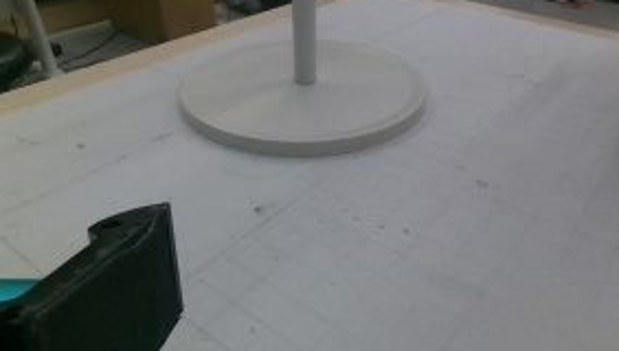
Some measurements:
Q: Tell me the distance from the viewpoint to the spot at (115, 345).
A. 5.5 in B. 2.9 in C. 1.5 in
A: B. 2.9 in
Q: Is the spot at (238, 9) nearer than 240 in to the camera or not?
A. Yes B. No
A: A. Yes
Q: Can you tell how far the spot at (288, 82) is from the camera?
A. 27.2 in B. 16.8 in
A: B. 16.8 in
Q: What's the 3D distance the spot at (84, 20) to the spot at (238, 9)?
A. 29.1 in B. 13.9 in
A: A. 29.1 in
Q: Quick check: how far is the spot at (227, 82) from the spot at (503, 82)?
A. 10.6 in B. 6.8 in
A: A. 10.6 in
Q: So how much further back is the spot at (503, 82) than the spot at (36, 202), then?
A. 2.1 in B. 6.3 in C. 1.2 in D. 3.7 in
A: B. 6.3 in
